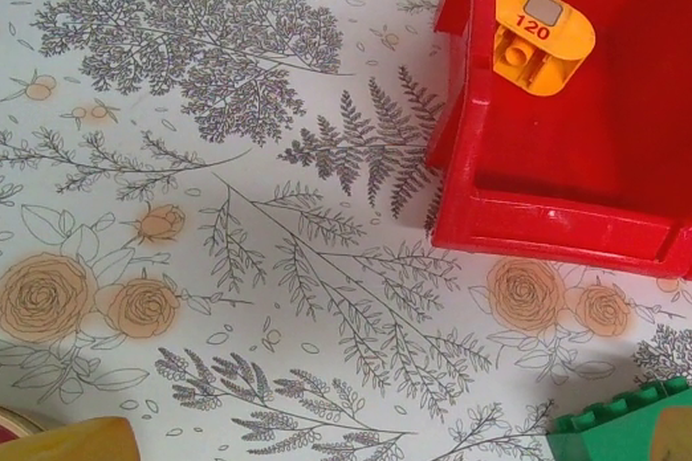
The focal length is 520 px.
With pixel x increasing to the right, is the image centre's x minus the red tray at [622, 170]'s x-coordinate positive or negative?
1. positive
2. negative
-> 2
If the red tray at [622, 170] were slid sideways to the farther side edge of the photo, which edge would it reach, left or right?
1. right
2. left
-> 2
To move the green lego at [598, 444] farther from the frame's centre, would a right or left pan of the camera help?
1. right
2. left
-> 2
